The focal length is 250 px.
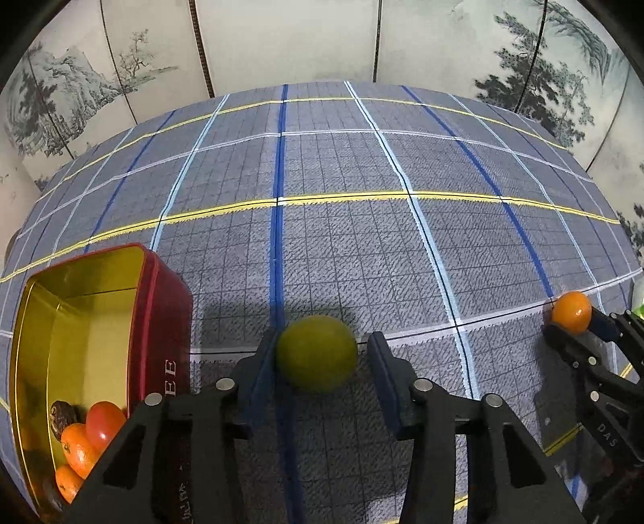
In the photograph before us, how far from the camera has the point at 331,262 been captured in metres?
0.15

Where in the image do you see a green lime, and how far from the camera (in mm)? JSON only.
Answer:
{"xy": [316, 355], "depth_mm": 94}

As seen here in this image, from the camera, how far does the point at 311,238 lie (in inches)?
6.32

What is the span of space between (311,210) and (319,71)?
2.137ft

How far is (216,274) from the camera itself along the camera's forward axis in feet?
0.49

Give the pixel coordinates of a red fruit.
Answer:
(104, 421)

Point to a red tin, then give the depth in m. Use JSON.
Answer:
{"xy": [161, 306], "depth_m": 0.102}

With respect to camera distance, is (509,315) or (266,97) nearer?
(509,315)

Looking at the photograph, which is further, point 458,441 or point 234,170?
point 234,170

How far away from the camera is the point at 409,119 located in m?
0.26

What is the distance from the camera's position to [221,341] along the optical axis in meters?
0.13

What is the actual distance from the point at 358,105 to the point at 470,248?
9.57 inches

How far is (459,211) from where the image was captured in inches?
6.87

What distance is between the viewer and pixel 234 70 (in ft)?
1.64

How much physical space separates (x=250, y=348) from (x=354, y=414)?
0.212ft

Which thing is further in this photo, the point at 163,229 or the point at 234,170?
the point at 234,170

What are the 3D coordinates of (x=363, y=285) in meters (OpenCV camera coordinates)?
(0.024, 0.008, 0.143)

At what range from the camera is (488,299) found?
0.14 meters

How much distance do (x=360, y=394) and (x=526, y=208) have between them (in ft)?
0.78

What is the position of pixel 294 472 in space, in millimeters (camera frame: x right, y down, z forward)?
(-14, 98, 92)
